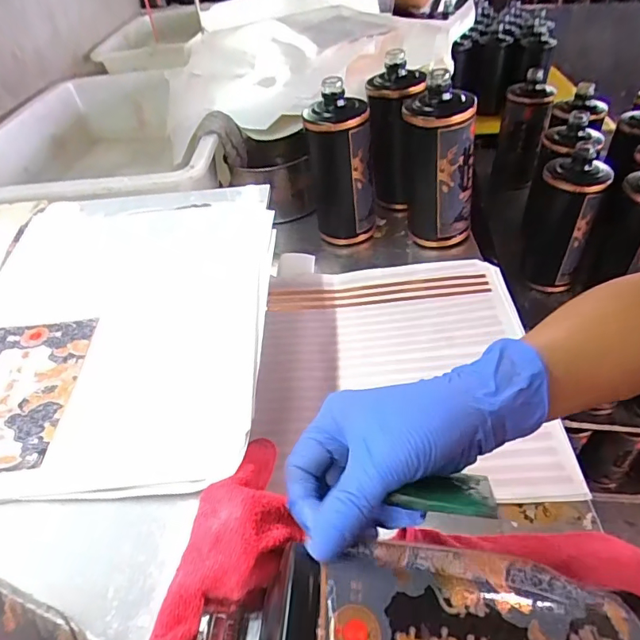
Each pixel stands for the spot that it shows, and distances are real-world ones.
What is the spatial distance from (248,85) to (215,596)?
710mm

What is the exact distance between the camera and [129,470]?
27.7 centimetres

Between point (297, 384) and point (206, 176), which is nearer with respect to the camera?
point (297, 384)

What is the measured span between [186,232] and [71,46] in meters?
0.918

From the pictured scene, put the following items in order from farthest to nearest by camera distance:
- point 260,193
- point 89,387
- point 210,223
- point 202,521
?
point 260,193 → point 210,223 → point 89,387 → point 202,521

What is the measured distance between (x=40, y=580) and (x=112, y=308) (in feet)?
0.651

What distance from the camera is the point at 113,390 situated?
32.2cm

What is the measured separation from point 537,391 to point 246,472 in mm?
167

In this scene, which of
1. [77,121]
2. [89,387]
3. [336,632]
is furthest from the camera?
[77,121]

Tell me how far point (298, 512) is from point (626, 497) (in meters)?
0.900

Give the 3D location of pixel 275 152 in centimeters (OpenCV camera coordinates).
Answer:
(-7.0, -26.7, 76.1)

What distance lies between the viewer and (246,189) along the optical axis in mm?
517

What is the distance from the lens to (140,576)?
0.244 meters

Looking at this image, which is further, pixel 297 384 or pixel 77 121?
pixel 77 121

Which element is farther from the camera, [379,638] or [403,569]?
[403,569]

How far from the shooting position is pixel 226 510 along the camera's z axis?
0.769 feet

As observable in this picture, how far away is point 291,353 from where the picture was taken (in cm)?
49.8

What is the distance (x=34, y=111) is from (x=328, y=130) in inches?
23.61

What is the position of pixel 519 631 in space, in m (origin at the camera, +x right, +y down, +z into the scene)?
(0.079, 0.124, 0.190)

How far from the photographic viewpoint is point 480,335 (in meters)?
0.489

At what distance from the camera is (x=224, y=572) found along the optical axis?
0.709ft

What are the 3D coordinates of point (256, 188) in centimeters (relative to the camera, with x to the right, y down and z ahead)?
(-6.9, -14.2, 51.7)

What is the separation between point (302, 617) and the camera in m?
0.203
